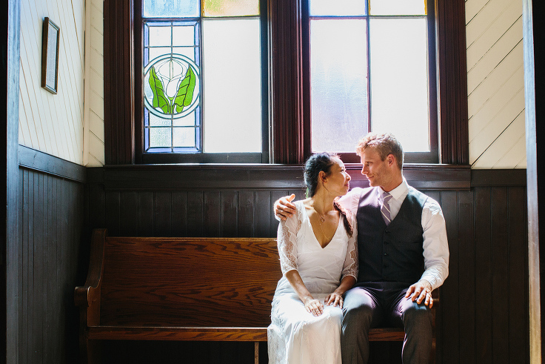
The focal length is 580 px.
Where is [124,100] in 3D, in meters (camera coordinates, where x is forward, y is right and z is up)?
(3.57, -0.90, 0.49)

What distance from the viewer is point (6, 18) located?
94.1 inches

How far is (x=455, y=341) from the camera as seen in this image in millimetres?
3393

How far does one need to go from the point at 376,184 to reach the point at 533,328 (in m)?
1.27

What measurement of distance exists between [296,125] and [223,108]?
48cm

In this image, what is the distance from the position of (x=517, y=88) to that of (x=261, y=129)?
5.13 feet

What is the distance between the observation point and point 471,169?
3475mm

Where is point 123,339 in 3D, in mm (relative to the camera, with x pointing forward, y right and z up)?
(3248, -832, -880)

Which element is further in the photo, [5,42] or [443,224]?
[443,224]

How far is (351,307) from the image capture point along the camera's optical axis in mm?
2852

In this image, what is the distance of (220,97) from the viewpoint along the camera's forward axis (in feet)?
12.0

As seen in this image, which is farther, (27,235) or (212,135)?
(212,135)

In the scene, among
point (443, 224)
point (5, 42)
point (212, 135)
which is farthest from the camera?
point (212, 135)

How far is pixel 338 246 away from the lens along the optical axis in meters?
3.15

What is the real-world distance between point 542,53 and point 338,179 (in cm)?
131

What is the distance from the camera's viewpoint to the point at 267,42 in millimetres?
3641

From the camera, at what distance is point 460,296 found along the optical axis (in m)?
3.41

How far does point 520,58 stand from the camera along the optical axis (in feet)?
11.5

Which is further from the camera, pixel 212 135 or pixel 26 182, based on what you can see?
pixel 212 135

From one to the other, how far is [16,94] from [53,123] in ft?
1.83

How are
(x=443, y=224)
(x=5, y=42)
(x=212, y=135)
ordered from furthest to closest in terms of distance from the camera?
(x=212, y=135) → (x=443, y=224) → (x=5, y=42)

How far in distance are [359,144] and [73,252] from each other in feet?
5.64

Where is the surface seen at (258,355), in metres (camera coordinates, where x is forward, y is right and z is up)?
(3.19, -0.08, -0.95)
